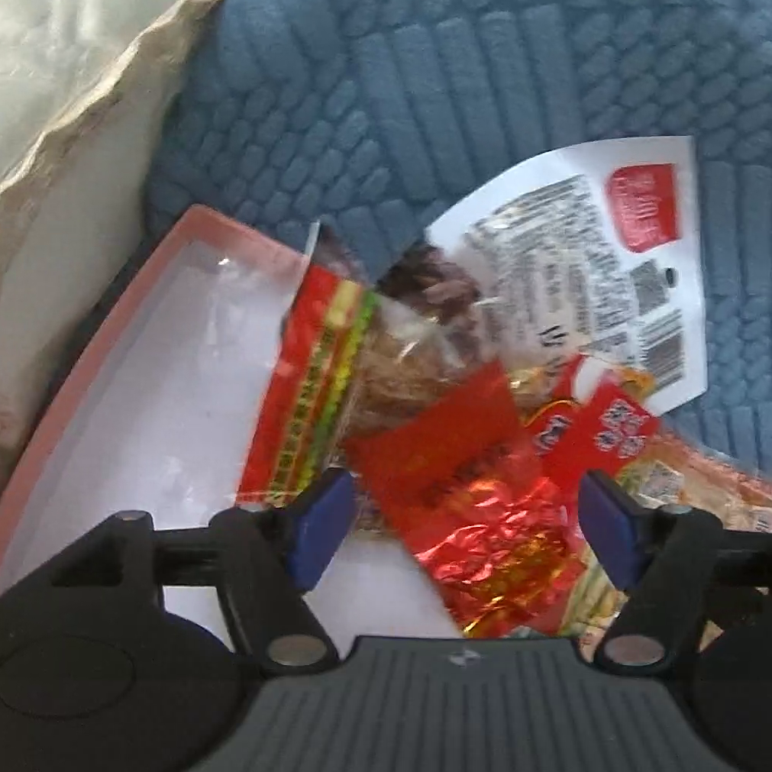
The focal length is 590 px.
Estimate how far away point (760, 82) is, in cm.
13.3
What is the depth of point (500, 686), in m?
0.057
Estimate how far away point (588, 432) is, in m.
0.208
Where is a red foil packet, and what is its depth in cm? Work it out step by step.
Location: (457, 479)
Edge pixels: (414, 553), (548, 479)
Size in pixels = √((548 − 414)² + (553 − 479)²) = 153 px
True size ≈ 5.0 cm
Depth = focal length × true size ÷ size in pixels = 590 × 5.0 ÷ 153 = 19.3 cm
